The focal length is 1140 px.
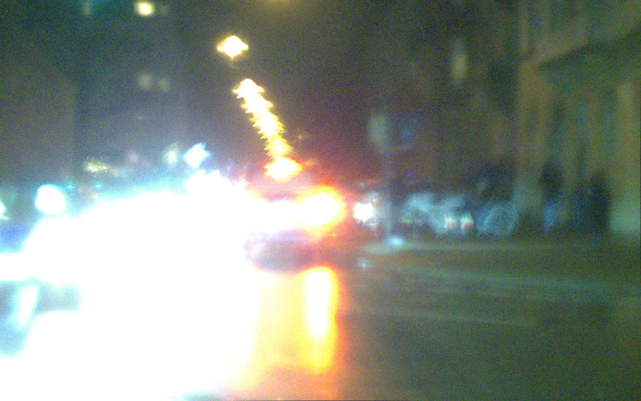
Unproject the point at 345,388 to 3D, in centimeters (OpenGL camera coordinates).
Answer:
(19, -134, -802)

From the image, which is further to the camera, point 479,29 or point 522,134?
point 479,29

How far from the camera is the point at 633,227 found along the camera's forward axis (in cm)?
2762

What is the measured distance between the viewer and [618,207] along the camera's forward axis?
2915 cm

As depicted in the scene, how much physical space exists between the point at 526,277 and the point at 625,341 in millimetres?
7328

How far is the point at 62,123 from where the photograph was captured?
228 ft

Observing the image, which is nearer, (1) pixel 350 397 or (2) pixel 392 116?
(1) pixel 350 397

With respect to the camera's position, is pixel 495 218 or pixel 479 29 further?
pixel 479 29

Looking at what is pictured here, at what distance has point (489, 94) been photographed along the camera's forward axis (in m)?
43.7

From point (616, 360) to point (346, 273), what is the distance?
21154 mm

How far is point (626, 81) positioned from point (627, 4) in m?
2.06

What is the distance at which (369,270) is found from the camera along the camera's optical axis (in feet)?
103

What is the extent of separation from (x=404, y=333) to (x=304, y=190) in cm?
1237

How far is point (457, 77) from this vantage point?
5258 cm

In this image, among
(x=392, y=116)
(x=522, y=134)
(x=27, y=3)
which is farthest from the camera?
(x=27, y=3)

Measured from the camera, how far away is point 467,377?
8.65 meters

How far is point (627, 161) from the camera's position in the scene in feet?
92.9

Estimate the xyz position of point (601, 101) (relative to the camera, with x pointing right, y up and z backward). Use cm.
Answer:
(752, 251, -3036)

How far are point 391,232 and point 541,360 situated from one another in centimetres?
2090

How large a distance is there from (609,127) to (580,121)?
2.81 m

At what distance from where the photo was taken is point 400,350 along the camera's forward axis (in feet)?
32.8

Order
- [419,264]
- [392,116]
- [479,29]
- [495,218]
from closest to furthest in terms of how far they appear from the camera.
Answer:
1. [419,264]
2. [392,116]
3. [495,218]
4. [479,29]

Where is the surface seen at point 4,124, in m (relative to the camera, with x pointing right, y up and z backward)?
(-17.34, 3.93, -63.14)
